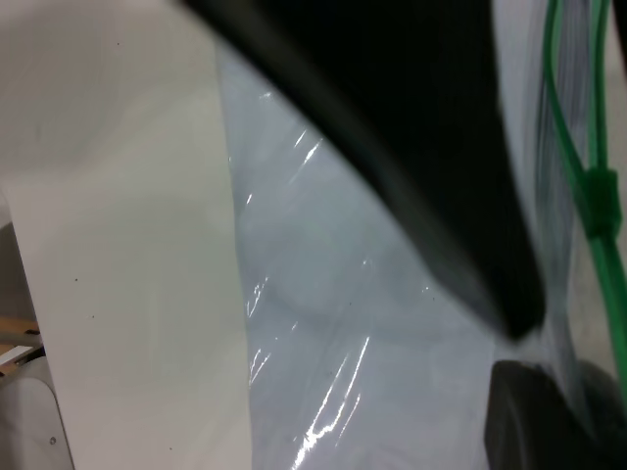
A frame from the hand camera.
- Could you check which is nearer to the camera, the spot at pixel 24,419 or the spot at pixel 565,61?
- Should be the spot at pixel 565,61.
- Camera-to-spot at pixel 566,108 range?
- The spot at pixel 566,108 sits about 25.9cm away.
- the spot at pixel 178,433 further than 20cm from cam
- Yes
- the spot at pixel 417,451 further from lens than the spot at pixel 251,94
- No
